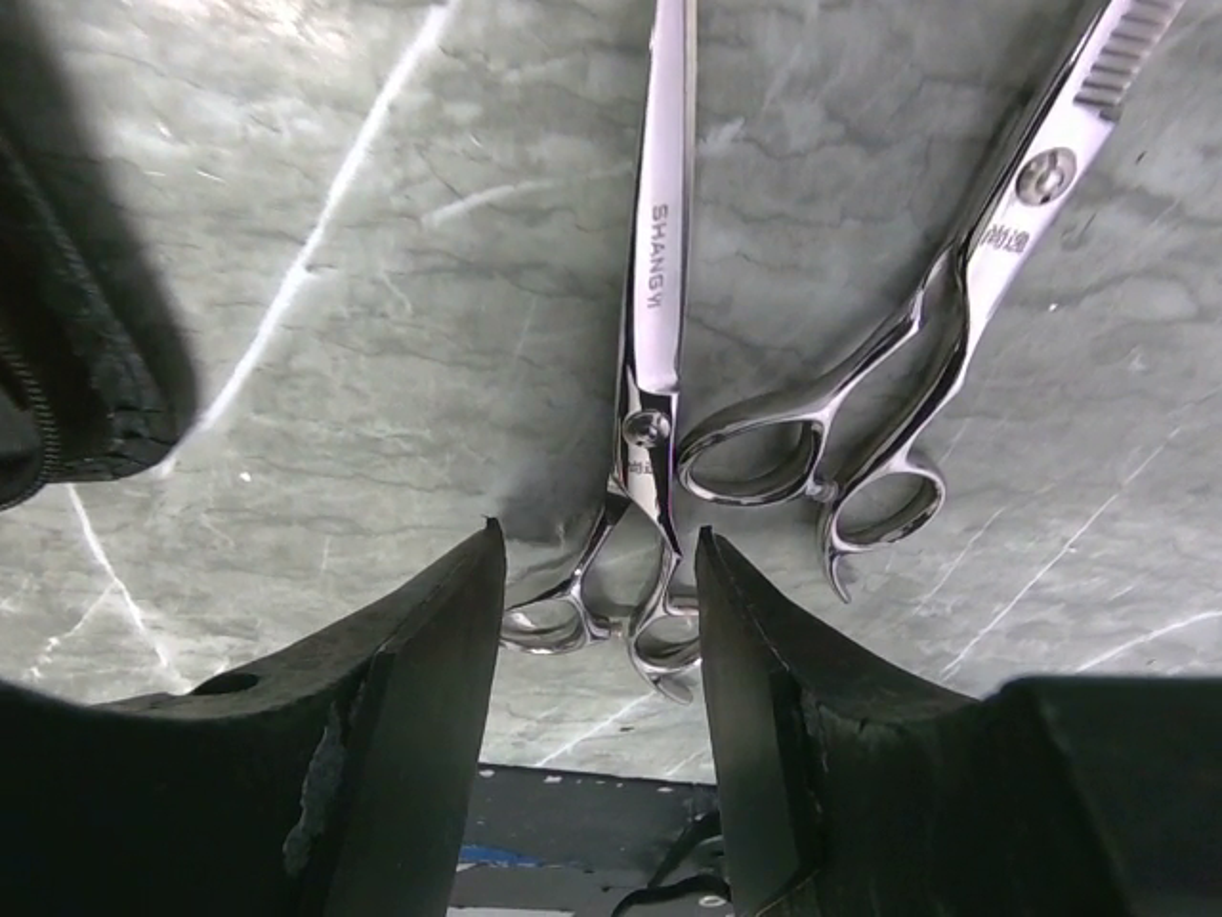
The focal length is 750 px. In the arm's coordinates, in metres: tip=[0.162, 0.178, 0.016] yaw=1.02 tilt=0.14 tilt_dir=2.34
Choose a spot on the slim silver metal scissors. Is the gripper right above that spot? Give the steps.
Slim silver metal scissors: pixel (554, 621)
Where the gripper would land: (598, 527)
Error right in the image ≈ -0.011 m
Error up in the image ≈ -0.035 m
Image right, in the arm's axes = (cos(yaw), sin(yaw)) = (cos(1.02), sin(1.02)) = (0.523, 0.852)
Image up, in the arm's axes = (-sin(yaw), cos(yaw)) = (-0.852, 0.523)
Move = error right * image right + error up * image up = -0.011 * (0.523, 0.852) + (-0.035) * (-0.852, 0.523) = (0.024, -0.028) m
New position = tip + move = (0.162, 0.178) + (0.024, -0.028) = (0.186, 0.150) m
Length of the move = sqrt(0.024^2 + (-0.028)^2) = 0.037 m
Lined up (within 0.02 m)? 0.037 >= 0.02, so no
